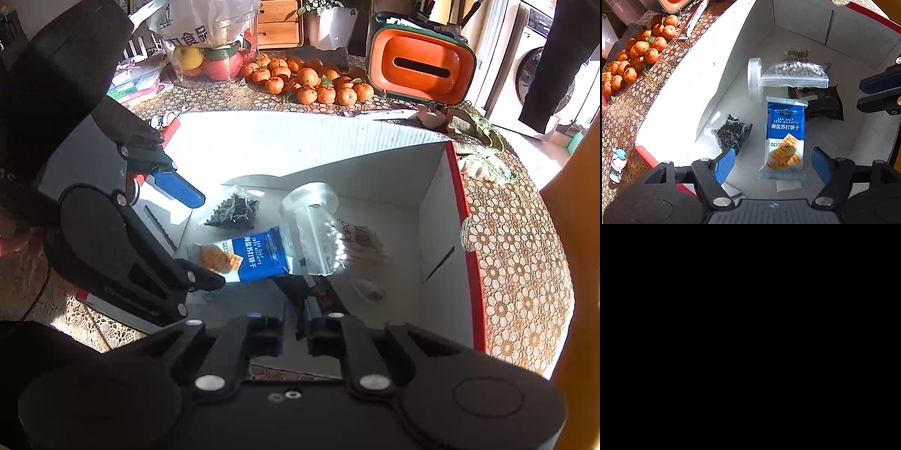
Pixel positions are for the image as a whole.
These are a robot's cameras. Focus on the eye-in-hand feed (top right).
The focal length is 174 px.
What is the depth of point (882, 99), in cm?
12.1
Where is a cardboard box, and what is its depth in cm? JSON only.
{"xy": [733, 52], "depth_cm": 23.3}
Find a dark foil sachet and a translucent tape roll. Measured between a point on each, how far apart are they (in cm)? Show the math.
Dark foil sachet: at (822, 103), depth ≈ 21.6 cm
Translucent tape roll: at (755, 78), depth ≈ 20.6 cm
Difference across the image ≈ 8.9 cm
Depth difference = 21.6 - 20.6 = 1.0 cm
Straight-line distance = √(difference across the image² + depth difference²) = √(8.9² + 1.0²) = 9.0 cm
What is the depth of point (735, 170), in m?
0.224
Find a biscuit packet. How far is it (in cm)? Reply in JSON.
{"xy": [786, 138], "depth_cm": 18.7}
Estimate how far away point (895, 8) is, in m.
0.453
